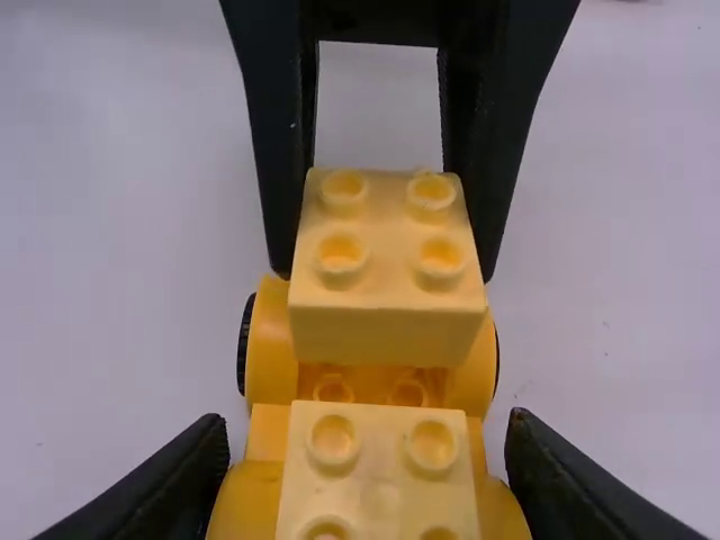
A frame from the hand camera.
**Question:** For someone facing the lens head-on, which arm, left or right, would have to reach across their body to touch the dark wheel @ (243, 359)?
**Answer:** left

**Question:** Counting the dark wheel and the yellow block @ (388, 289), how many lie further left in the image than the yellow block @ (388, 289): one or none?
**Answer:** one

